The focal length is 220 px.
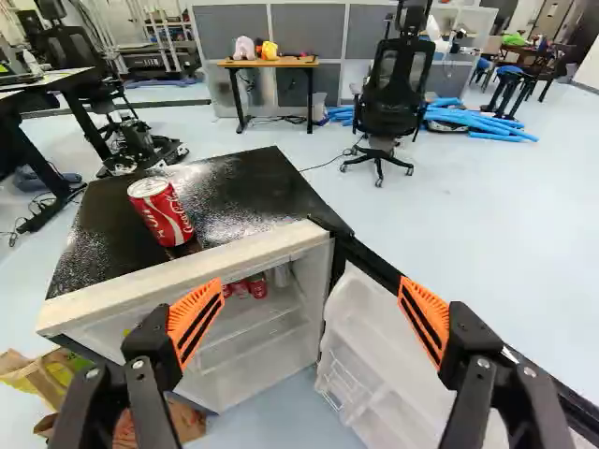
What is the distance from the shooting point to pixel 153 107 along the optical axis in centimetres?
348.8

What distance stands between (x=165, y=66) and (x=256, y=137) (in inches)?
135.95

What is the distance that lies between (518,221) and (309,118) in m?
2.30

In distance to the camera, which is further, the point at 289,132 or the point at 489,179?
the point at 289,132

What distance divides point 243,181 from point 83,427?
48.5cm

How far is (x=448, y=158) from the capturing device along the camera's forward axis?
7.510 ft

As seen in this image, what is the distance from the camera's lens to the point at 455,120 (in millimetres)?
2672

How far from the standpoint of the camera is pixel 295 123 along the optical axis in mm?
2986

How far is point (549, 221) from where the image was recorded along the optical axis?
1607mm

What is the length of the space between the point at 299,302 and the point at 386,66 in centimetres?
173.4

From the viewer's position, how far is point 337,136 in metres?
2.70

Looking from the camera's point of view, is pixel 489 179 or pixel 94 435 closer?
pixel 94 435

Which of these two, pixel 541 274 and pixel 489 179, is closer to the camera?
pixel 541 274

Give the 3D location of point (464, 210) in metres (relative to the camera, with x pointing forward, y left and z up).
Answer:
(1.699, -1.187, 0.187)

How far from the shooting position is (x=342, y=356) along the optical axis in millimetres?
496

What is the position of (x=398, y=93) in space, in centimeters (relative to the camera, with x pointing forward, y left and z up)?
(159.5, -64.0, 101.7)

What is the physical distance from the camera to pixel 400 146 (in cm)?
249.0

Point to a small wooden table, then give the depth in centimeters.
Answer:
(269, 63), 221.3 centimeters

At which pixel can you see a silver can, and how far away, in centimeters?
(281,275), 72.4 centimeters
